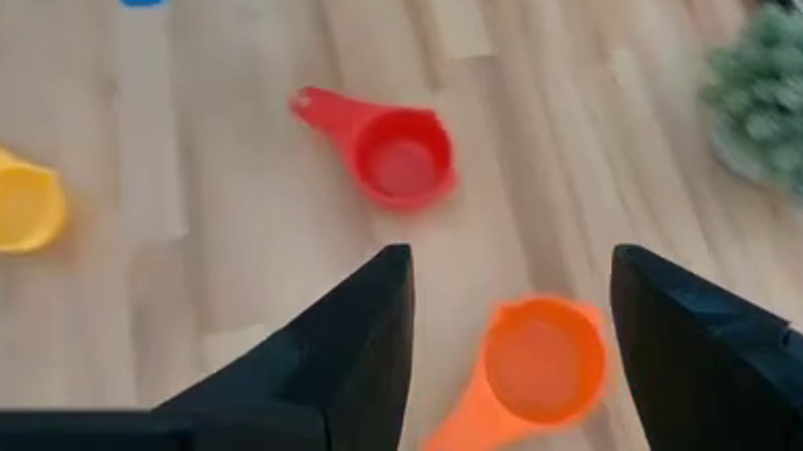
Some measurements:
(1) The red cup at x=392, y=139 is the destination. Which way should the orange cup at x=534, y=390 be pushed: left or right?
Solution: Left.
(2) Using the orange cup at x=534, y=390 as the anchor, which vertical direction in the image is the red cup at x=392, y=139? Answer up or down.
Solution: Up.
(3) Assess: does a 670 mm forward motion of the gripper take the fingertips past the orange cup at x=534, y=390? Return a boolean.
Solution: True
